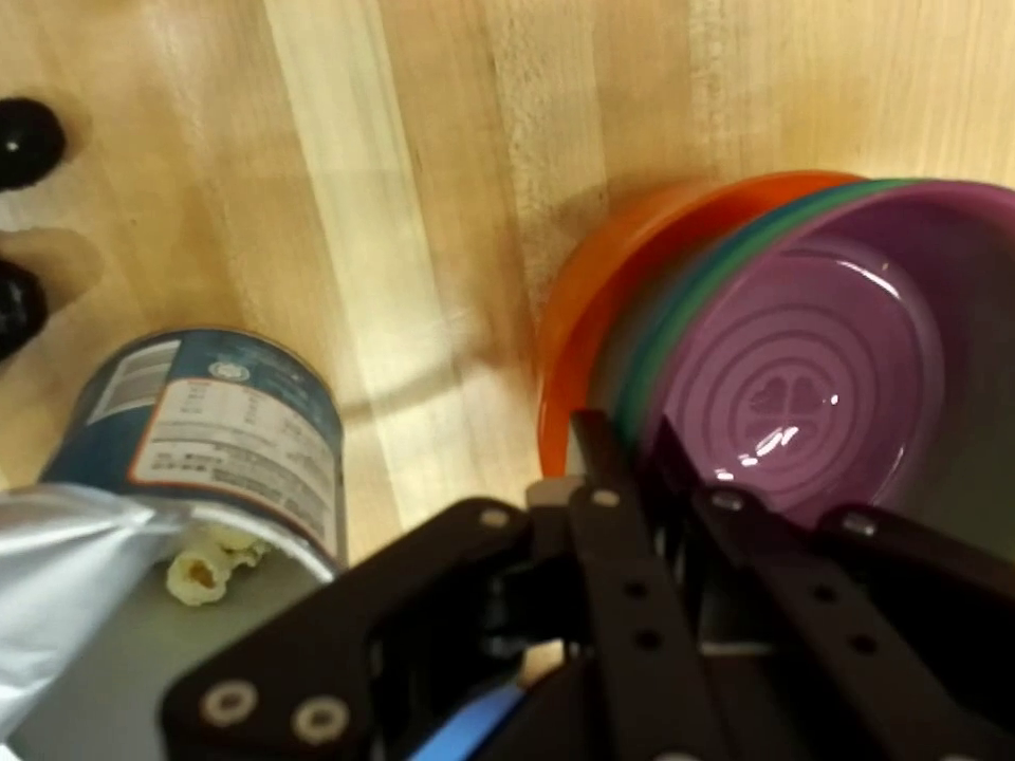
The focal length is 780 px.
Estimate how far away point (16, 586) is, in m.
0.123
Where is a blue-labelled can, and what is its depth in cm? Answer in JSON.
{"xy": [204, 421], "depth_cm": 17.3}
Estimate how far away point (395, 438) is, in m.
0.241
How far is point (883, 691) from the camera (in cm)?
7.7
